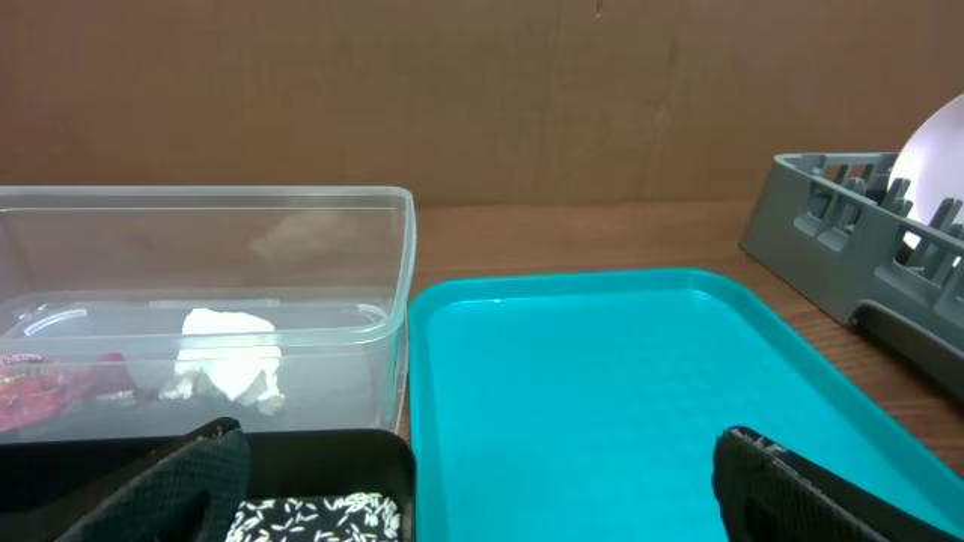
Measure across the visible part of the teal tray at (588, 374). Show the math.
Actual span ≈ 31.3 cm
Edges: (411, 411), (870, 401)
Span in pixels = sqrt((870 - 411)^2 + (411 - 401)^2) = 459 px
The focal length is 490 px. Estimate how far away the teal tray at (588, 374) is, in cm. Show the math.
Distance = focal length * actual span / span in pixels = 490 * 31.3 / 459 = 33.4 cm
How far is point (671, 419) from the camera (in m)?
0.320
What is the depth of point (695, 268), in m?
0.502
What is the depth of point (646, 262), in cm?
50.8
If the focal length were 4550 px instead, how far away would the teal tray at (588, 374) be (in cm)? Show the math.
Distance = focal length * actual span / span in pixels = 4550 * 31.3 / 459 = 310.3 cm
